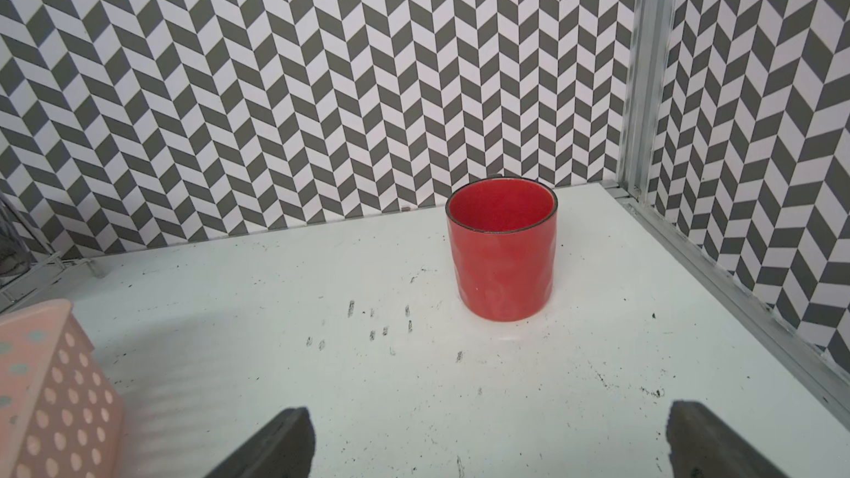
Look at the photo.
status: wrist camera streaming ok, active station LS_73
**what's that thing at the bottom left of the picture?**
a pink dotted basket or bin

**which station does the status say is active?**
the active station is LS_73.

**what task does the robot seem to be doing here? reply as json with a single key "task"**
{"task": "probably reaching for the red cup on the white table"}

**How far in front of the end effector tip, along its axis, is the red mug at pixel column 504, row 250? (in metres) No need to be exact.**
0.16 m

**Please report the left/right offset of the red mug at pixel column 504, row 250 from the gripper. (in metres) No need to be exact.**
0.03 m to the right

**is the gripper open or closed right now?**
it's open

